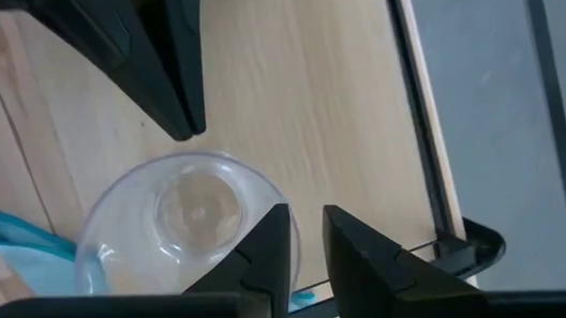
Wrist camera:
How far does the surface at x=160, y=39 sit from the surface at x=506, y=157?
141.4 cm

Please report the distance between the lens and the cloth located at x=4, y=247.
29.0 cm

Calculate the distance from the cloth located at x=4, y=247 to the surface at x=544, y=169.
157.6 cm

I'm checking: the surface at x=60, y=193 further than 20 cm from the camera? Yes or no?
yes

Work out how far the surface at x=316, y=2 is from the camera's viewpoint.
20.1 cm

